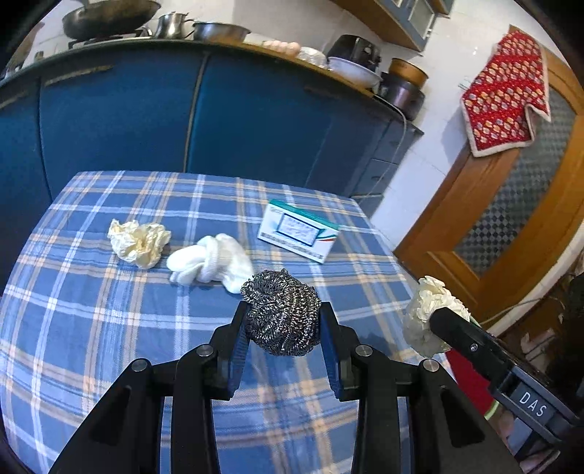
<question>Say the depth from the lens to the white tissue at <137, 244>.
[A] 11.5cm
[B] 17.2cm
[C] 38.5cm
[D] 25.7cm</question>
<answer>[B]</answer>
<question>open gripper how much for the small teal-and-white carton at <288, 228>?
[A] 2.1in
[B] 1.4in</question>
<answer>[A]</answer>
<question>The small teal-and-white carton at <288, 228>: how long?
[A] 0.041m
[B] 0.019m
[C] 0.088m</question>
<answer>[C]</answer>
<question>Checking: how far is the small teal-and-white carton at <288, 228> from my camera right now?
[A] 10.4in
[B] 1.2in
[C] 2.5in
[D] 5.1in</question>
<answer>[A]</answer>
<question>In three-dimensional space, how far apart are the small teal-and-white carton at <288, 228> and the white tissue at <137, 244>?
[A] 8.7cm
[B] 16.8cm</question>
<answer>[B]</answer>
